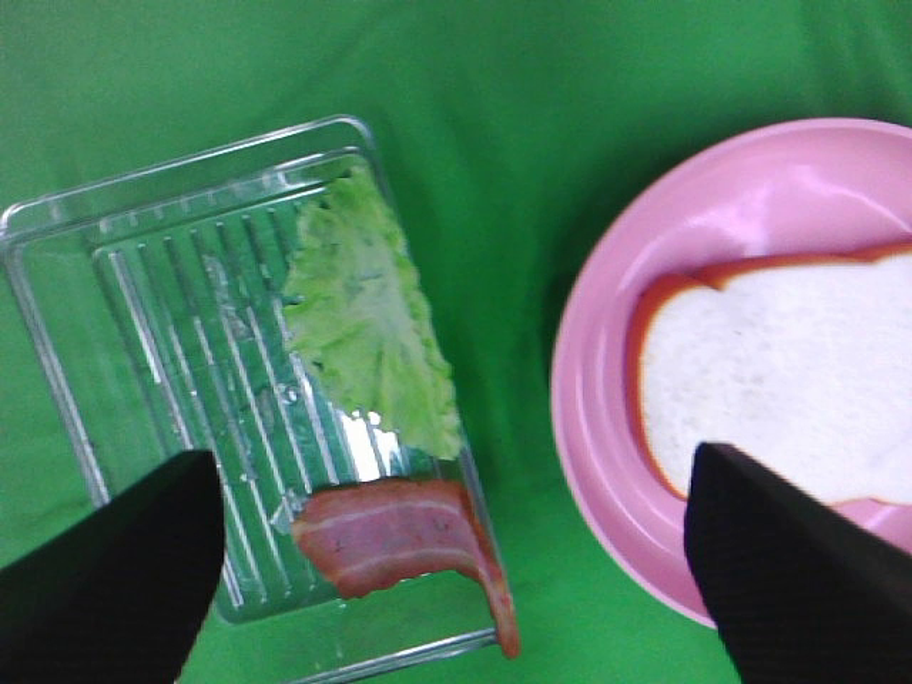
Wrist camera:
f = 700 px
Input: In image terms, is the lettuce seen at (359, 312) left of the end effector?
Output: Yes
